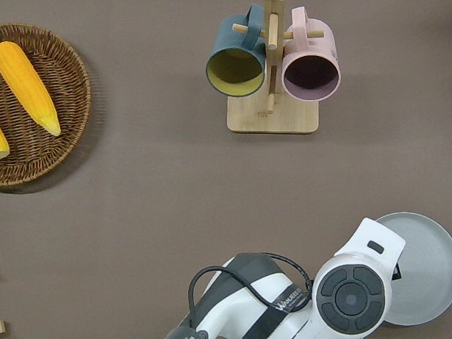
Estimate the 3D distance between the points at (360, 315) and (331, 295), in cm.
3.4
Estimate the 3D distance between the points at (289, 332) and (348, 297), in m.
0.082
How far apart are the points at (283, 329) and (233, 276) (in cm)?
7.7
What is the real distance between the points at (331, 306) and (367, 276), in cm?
4.6
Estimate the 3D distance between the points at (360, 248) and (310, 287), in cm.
14.6
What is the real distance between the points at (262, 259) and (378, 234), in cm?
16.6
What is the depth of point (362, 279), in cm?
50.9
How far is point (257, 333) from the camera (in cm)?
54.2
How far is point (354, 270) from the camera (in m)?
0.513
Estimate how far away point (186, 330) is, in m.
0.498
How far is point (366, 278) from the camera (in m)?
0.510
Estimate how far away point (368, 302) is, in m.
0.503
